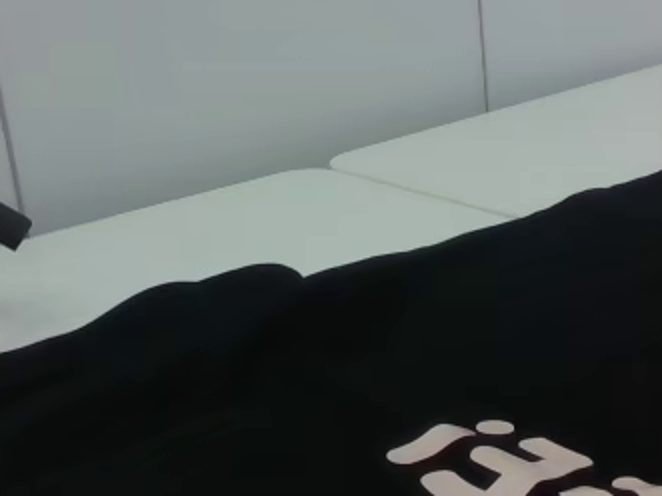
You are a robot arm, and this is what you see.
Operator: What's the range from the camera to the point at x=391, y=241?
[A] 33.1 cm
[B] 68.6 cm
Robot: B
Operator: Estimate the true distance between the point at x=391, y=241 and the point at x=269, y=97.
[A] 14.7 cm
[B] 25.9 cm
[C] 4.8 cm
[D] 8.4 cm
Robot: B
Operator: If I drew a straight line from the point at x=243, y=233 to the point at x=543, y=45, how long would it be?
[A] 39.4 cm
[B] 219.6 cm
[C] 69.8 cm
[D] 123.8 cm
Robot: A
Operator: Can you tell me whether the point at x=581, y=307 or the point at x=543, y=45 is closer to the camera?
[A] the point at x=581, y=307
[B] the point at x=543, y=45
Robot: A
Operator: Give the depth of the point at x=243, y=233 relative to the camera.
[A] 19.9 cm
[B] 73.2 cm
[C] 10.4 cm
[D] 38.2 cm
Robot: B
